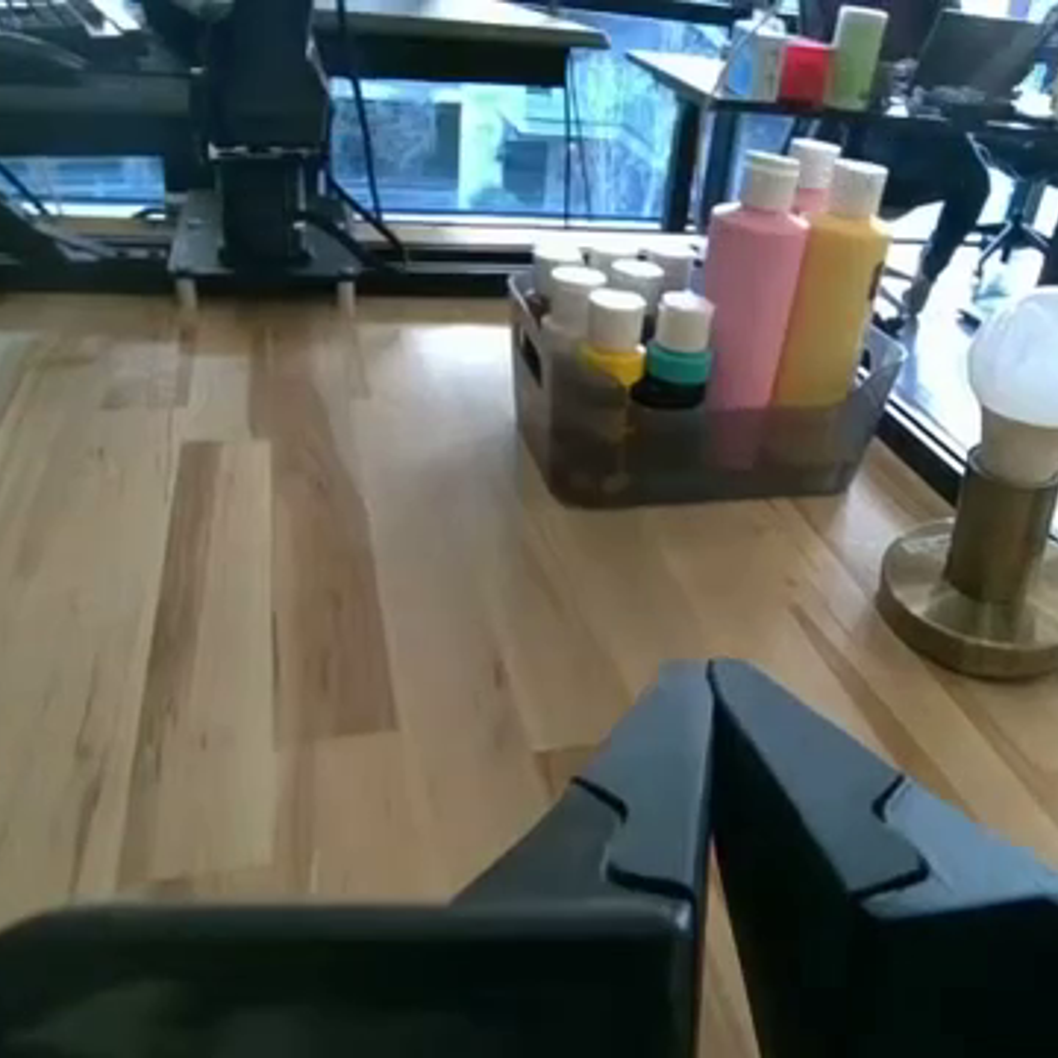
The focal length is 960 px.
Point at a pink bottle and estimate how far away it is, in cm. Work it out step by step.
Position in the image: (759, 233)
Endpoints: (738, 406), (767, 152)
Size in the image = sqrt((767 - 738)**2 + (406 - 152)**2) = 256 px
True size ~ 12.5 cm
Distance from the camera = focal length * true size / size in the image = 960 * 12.5 / 256 = 46.9 cm
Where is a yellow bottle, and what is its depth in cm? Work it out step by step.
Position in the image: (850, 236)
Endpoints: (813, 402), (863, 163)
Size in the image = sqrt((863 - 813)**2 + (402 - 163)**2) = 244 px
True size ~ 12.2 cm
Distance from the camera = focal length * true size / size in the image = 960 * 12.2 / 244 = 48.0 cm
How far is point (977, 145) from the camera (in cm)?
274.5
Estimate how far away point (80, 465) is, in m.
0.47
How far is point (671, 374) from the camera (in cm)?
46.9
